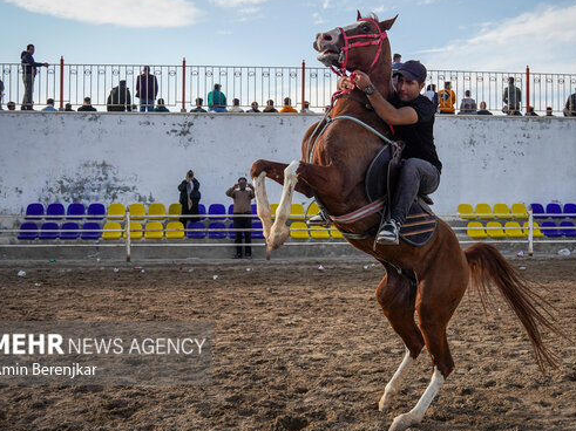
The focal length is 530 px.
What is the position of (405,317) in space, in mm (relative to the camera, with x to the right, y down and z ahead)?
(932, 814, 4178)

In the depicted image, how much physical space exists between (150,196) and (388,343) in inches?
427

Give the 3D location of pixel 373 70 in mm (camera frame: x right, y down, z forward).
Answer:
(648, -1096, 3979)

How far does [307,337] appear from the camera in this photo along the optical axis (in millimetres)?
6066

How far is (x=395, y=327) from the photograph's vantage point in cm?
421

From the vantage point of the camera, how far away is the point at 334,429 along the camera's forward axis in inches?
138

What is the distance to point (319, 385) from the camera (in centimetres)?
441

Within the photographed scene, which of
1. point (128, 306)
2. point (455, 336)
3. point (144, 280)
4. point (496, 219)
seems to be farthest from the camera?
point (496, 219)

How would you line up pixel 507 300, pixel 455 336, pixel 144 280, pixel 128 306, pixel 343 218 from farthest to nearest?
pixel 144 280 > pixel 128 306 > pixel 455 336 > pixel 507 300 > pixel 343 218

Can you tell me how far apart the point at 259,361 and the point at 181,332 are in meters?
1.53

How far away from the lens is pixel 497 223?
14467 mm

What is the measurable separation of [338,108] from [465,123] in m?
13.3

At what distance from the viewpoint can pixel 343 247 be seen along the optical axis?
14.6 meters

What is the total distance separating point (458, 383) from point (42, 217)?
11795 mm

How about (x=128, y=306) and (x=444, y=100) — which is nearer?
(x=128, y=306)

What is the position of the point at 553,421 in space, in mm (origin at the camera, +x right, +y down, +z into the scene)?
(1839, 1429, 3606)

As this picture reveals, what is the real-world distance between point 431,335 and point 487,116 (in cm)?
1382

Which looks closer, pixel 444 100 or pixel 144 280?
pixel 144 280

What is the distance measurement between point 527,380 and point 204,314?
4.34 m

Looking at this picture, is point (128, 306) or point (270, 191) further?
point (270, 191)

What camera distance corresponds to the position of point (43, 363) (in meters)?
5.03

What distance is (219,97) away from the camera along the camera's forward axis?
52.0 ft

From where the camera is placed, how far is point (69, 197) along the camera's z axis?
15.1 metres
